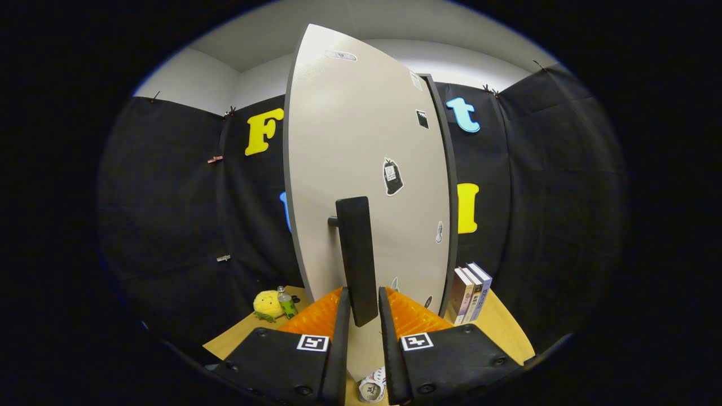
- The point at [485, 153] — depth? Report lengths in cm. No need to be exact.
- It's 82 cm away.
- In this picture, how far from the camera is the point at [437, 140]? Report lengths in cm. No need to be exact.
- The depth is 34 cm.
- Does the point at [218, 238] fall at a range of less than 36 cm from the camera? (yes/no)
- No.
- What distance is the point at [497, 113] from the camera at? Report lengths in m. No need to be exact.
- 0.77 m from the camera.
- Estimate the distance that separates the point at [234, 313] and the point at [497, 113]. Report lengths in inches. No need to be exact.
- About 85 in.
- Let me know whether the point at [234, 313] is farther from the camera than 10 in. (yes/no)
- Yes.
